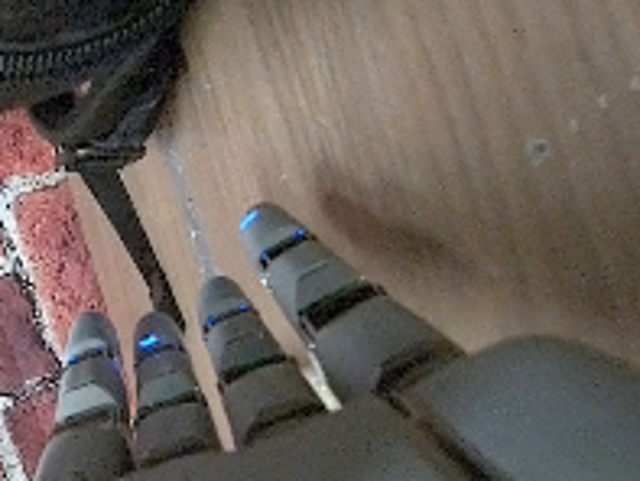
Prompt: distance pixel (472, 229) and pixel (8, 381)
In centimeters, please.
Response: Approx. 46.5 centimetres.

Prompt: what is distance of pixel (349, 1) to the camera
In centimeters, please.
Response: Approx. 18.1 centimetres.

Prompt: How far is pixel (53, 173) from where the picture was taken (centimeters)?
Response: Approx. 55.7 centimetres.

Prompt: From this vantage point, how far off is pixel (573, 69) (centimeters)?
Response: Approx. 13.8 centimetres.

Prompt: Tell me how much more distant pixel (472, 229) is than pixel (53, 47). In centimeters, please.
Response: Approx. 4.8 centimetres.

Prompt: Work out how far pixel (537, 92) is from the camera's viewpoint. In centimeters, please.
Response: Approx. 14.6 centimetres.

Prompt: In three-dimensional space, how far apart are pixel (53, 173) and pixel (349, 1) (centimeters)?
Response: Approx. 43.3 centimetres.

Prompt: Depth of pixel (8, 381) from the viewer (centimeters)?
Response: Approx. 53.2 centimetres.

